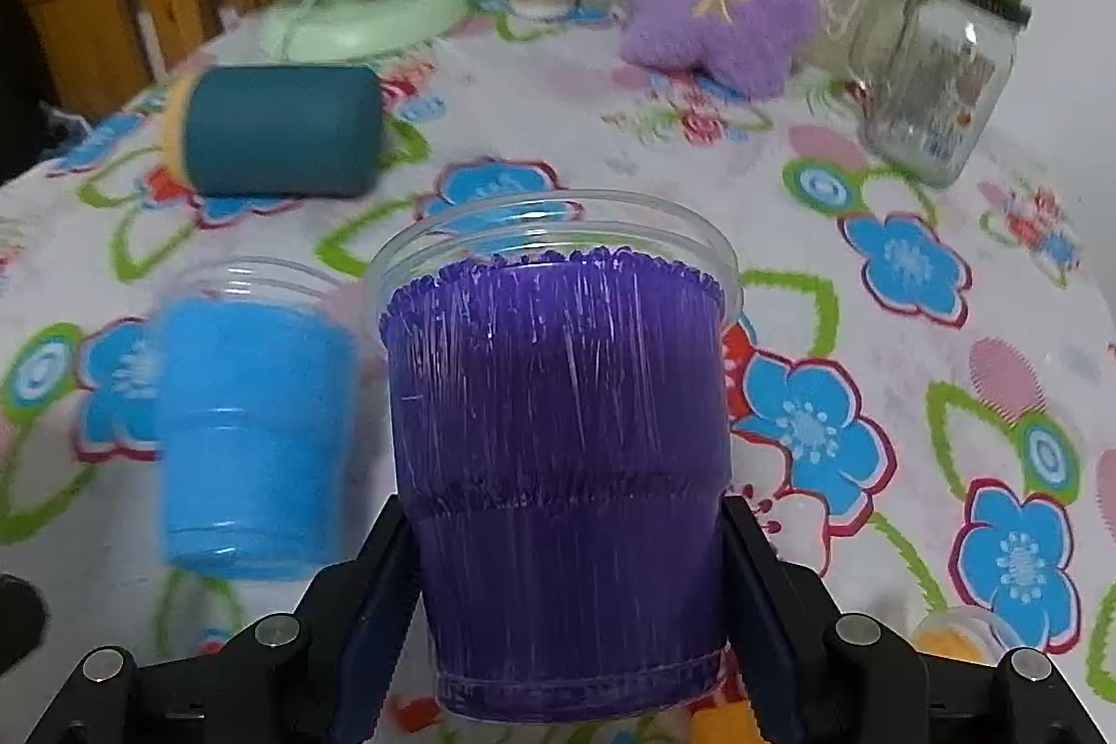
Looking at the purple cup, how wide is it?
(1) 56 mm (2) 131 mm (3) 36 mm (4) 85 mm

1

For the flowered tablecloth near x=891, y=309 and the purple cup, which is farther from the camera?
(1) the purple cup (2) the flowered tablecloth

2

